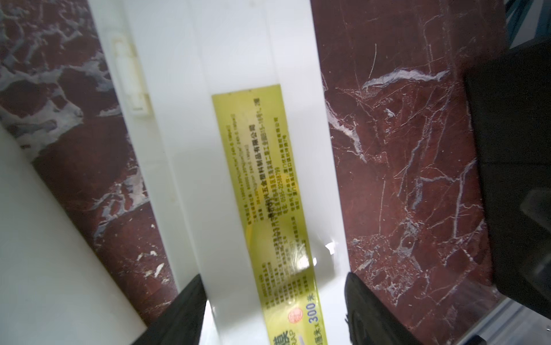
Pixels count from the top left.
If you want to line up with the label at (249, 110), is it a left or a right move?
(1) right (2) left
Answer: (2)
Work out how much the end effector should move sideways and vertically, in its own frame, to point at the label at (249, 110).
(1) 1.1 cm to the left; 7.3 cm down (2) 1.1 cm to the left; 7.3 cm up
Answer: (2)
